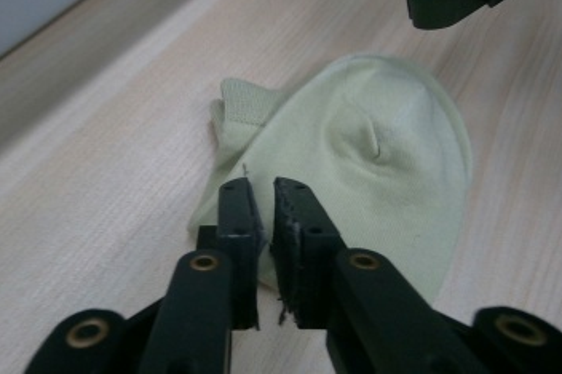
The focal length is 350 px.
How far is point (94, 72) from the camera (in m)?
0.143
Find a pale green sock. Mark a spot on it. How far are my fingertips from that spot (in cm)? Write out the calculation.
Where the fingertips would meet: at (264, 205), depth ≈ 11.4 cm
Pale green sock: at (363, 136), depth ≈ 11.7 cm
Forward = object depth − fingertip depth = 11.7 − 11.4 = 0.3 cm
Right of the fingertips ≈ 3.4 cm
Down from the fingertips ≈ -2.3 cm
Distance = √(forward² + right² + down²) = √(0.3² + 3.4² + (-2.3)²) = 4.1 cm
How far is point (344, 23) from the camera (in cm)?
16.7
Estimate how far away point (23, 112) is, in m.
0.134
